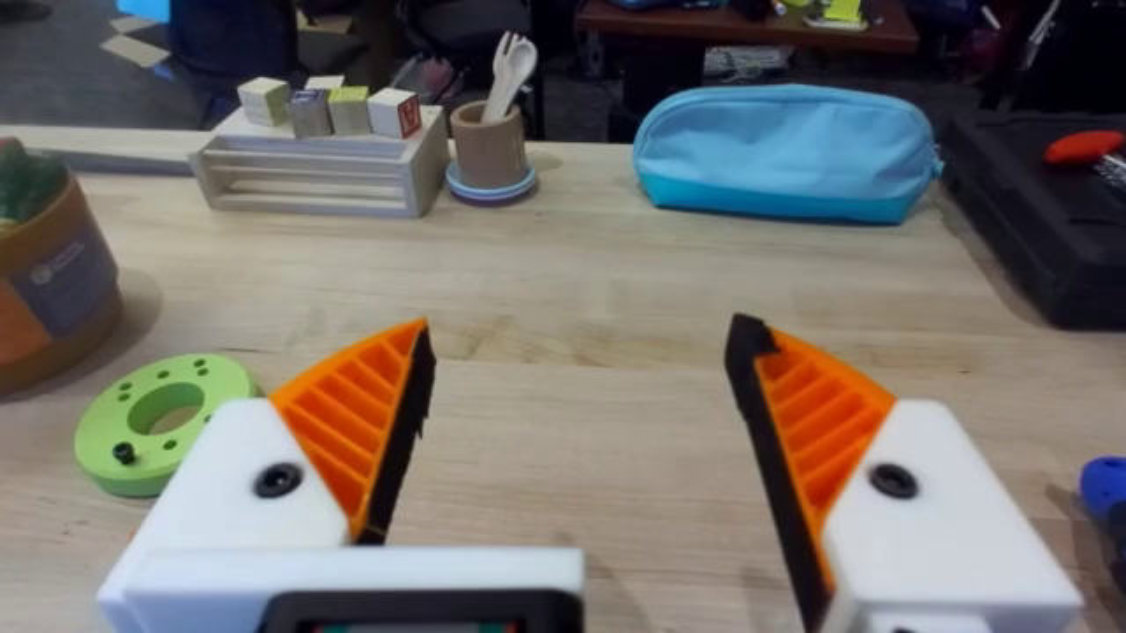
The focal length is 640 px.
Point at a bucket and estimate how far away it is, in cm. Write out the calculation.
Location: (46, 264)
Edge pixels: (61, 171), (61, 371)
Span in pixels = 371 − 171 = 200 px
Real span ≈ 12.2 cm
Depth = focal length × real span ÷ span in pixels = 640 × 12.2 ÷ 200 = 39.0 cm
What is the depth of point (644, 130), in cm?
53.0
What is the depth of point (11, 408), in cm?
37.3
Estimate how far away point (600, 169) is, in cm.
59.7
